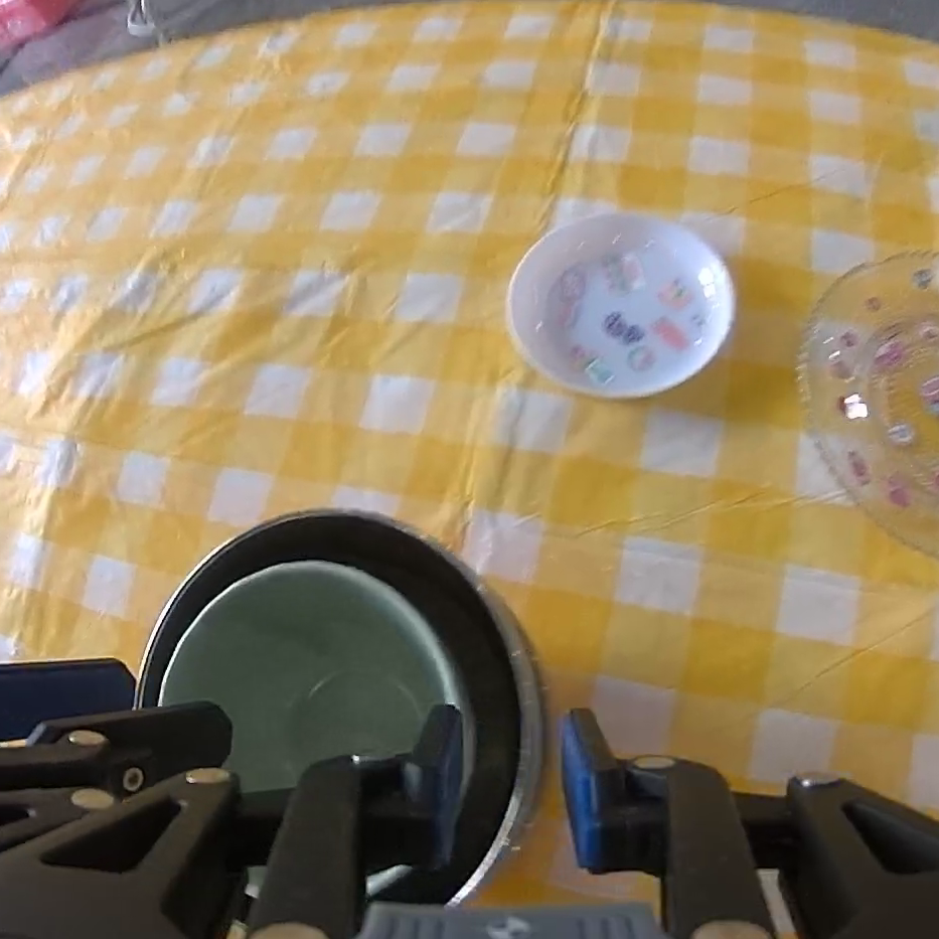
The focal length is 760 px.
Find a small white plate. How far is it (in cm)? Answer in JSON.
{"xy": [616, 303], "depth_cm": 32.1}
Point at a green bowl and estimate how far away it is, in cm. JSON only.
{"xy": [320, 661], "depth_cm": 18.3}
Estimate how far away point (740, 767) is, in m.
0.262
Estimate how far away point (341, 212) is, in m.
0.371
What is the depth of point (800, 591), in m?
0.276
